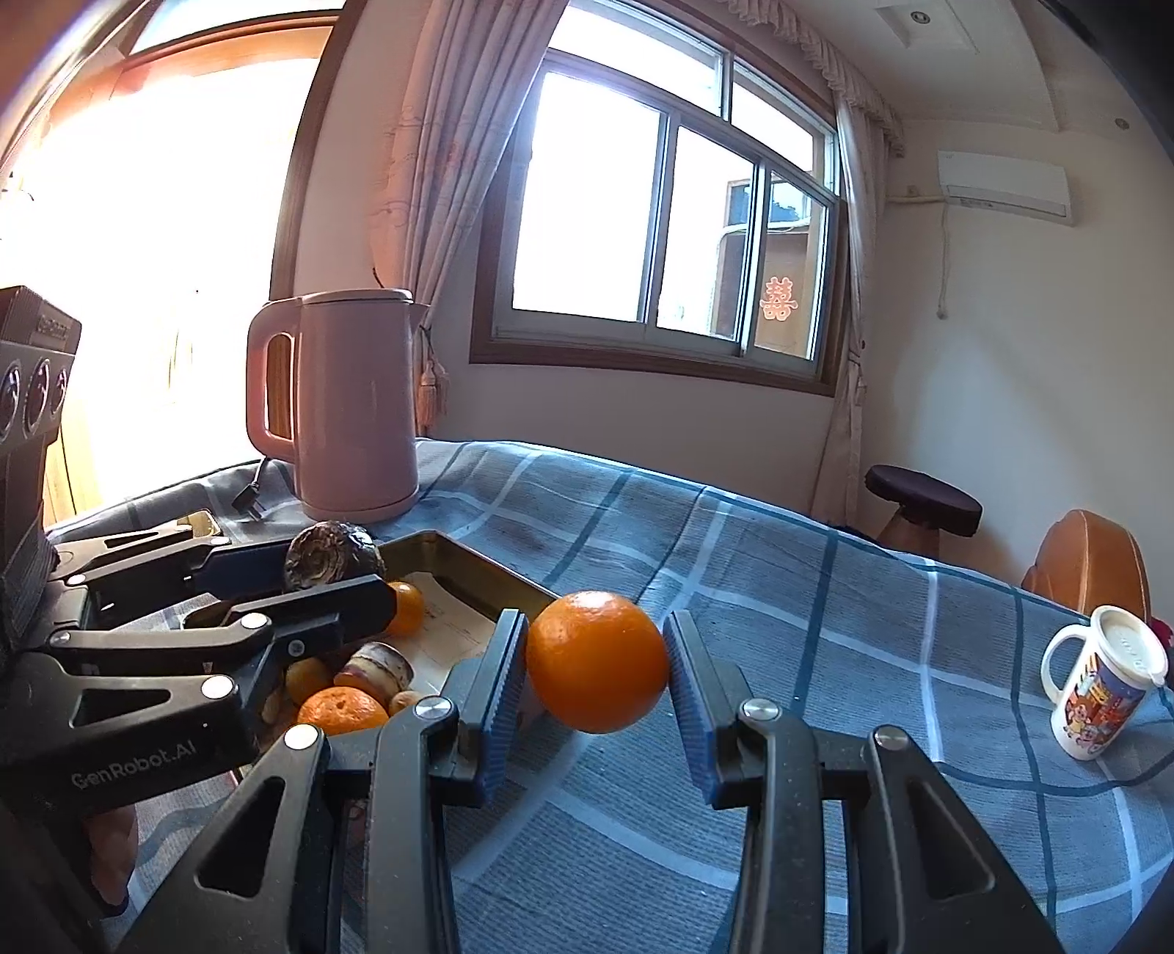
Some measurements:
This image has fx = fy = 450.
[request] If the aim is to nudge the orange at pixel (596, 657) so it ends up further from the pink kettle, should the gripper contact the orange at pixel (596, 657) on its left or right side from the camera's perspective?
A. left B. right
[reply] A. left
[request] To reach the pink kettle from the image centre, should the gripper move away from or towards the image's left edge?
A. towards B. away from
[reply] A. towards
